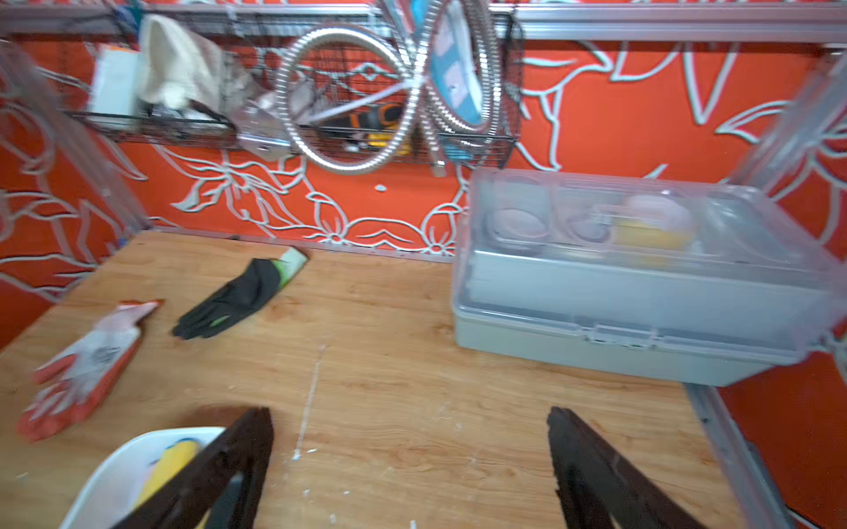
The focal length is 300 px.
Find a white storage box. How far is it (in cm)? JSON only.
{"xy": [645, 278], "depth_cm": 34.3}
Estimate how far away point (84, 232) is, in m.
0.66
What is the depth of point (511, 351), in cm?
46.4
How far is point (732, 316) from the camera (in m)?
0.35
